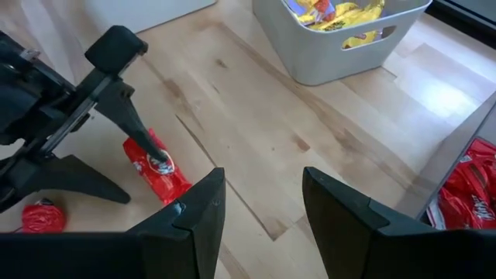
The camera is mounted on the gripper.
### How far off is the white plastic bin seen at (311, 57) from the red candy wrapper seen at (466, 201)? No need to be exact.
18 cm

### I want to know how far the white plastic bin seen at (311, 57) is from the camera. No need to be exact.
25 cm

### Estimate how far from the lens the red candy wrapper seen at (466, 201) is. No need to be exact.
20 cm

